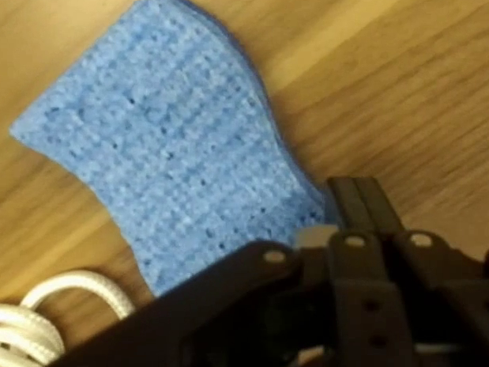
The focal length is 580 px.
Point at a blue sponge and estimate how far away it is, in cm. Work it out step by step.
Position in the image: (150, 120)
Edge pixels: (113, 216), (261, 83)
Span in the image = sqrt((261 - 113)^2 + (216 - 83)^2) = 199 px
Real span ≈ 6.6 cm
Distance = focal length * real span / span in the image = 580 * 6.6 / 199 = 19.2 cm
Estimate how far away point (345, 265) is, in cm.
11.8
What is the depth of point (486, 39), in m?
0.193
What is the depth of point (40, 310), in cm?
21.9
